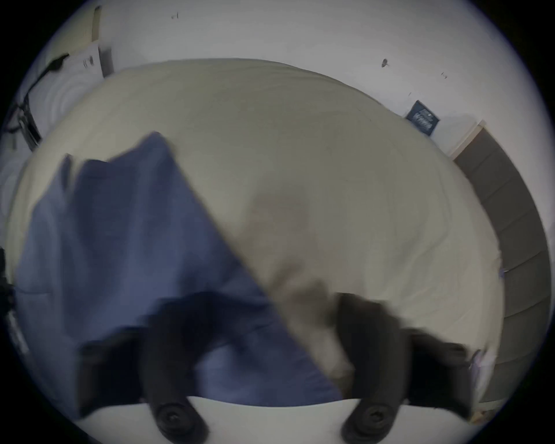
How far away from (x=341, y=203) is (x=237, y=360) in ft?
0.464

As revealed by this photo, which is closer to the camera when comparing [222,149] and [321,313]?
[321,313]

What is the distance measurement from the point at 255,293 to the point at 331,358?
73mm

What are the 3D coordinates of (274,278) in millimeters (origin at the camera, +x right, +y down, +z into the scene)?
(-2, 37, 102)

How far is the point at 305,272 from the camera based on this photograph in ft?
0.354

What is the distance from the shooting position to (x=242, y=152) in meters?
0.143

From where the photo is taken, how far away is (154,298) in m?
0.078

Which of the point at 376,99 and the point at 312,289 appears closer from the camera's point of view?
the point at 312,289

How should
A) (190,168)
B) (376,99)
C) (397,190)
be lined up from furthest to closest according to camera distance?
1. (376,99)
2. (397,190)
3. (190,168)

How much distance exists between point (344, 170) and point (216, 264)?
0.152 meters

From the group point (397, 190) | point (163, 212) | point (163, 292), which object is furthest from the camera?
point (397, 190)

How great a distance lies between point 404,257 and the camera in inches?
5.11

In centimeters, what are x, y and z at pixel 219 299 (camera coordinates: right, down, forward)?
(-3.5, 4.6, 8.8)

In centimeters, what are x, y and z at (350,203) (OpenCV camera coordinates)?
(6.8, -1.8, 14.3)

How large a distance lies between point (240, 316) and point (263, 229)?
5.9 centimetres

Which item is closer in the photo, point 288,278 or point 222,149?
point 288,278

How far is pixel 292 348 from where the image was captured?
0.084 metres

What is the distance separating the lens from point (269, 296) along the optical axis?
3.81 inches

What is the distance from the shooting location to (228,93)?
0.200m

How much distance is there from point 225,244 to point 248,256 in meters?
0.017

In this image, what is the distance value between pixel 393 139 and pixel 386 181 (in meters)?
0.179

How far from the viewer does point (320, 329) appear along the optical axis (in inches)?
3.65

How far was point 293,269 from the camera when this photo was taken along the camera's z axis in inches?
4.22
